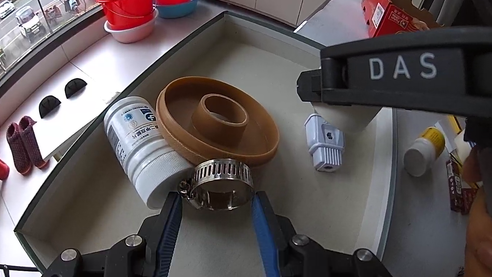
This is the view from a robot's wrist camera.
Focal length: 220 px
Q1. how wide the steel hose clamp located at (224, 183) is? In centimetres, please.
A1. 3.9 centimetres.

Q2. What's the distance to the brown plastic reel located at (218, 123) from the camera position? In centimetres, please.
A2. 12.7 centimetres.

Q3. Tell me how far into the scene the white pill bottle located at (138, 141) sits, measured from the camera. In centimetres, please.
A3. 12.2 centimetres.

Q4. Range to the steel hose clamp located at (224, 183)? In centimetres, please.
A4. 11.2 centimetres.

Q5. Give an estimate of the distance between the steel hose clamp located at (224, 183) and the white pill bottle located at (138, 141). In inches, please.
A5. 2.1 inches.

